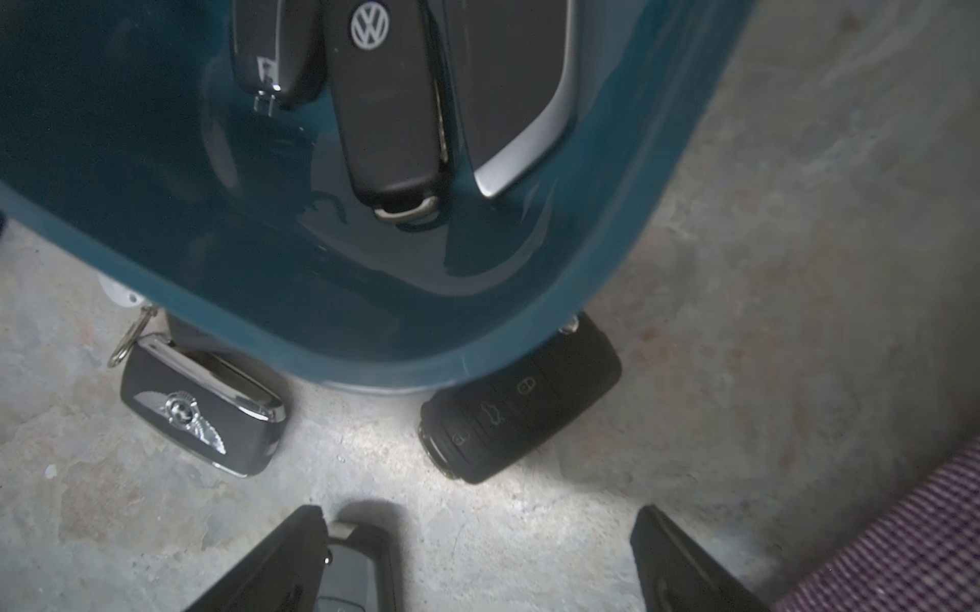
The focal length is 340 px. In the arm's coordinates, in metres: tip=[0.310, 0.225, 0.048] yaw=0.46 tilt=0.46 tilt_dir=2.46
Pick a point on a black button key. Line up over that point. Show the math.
Black button key: at (522, 402)
Where the gripper would land: (491, 482)
Gap right in the picture ≈ 0.011 m
Gap up in the picture ≈ 0.026 m
Picture right, in the arm's axes = (cos(yaw), sin(yaw)) = (cos(0.46), sin(0.46)) = (0.896, 0.444)
Picture up, in the arm's axes = (-sin(yaw), cos(yaw)) = (-0.444, 0.896)
Move = gap right × picture right + gap up × picture up = 0.011 × (0.896, 0.444) + 0.026 × (-0.444, 0.896) = (-0.002, 0.028) m
Goal = tip + move = (0.310, 0.225) + (-0.002, 0.028) = (0.308, 0.253) m
Distance to move = √((-0.002)² + 0.028²) = 0.028 m
Lined up to begin with (within 0.02 m)? 0.028 ≥ 0.02, so no
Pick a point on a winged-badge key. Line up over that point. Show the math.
Winged-badge key: at (201, 408)
Where the gripper would land: (491, 482)
Gap right in the picture ≈ -0.113 m
Gap up in the picture ≈ 0.016 m
Picture right, in the arm's axes = (cos(yaw), sin(yaw)) = (cos(0.46), sin(0.46)) = (0.896, 0.444)
Picture up, in the arm's axes = (-sin(yaw), cos(yaw)) = (-0.444, 0.896)
Move = gap right × picture right + gap up × picture up = -0.113 × (0.896, 0.444) + 0.016 × (-0.444, 0.896) = (-0.108, -0.036) m
Goal = tip + move = (0.310, 0.225) + (-0.108, -0.036) = (0.202, 0.189) m
Distance to move = √((-0.108)² + (-0.036)²) = 0.114 m
Lined up to begin with (within 0.02 m)? 0.114 ≥ 0.02, so no
